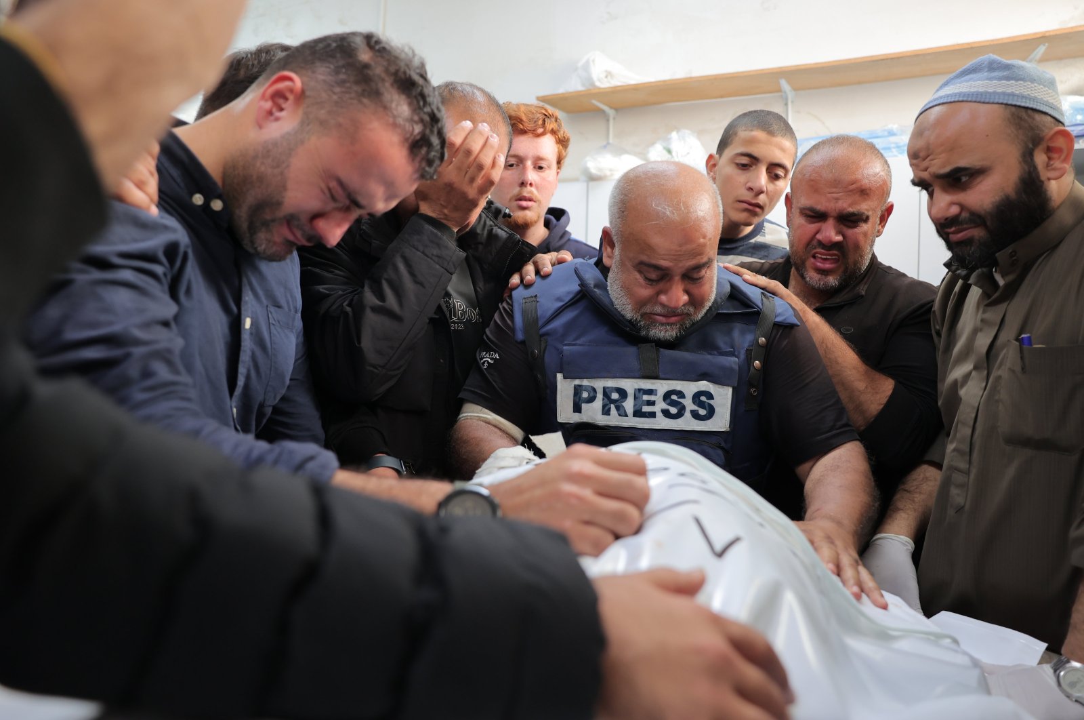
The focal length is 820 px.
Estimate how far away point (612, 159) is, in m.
5.078
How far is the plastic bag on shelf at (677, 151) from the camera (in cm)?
473.0
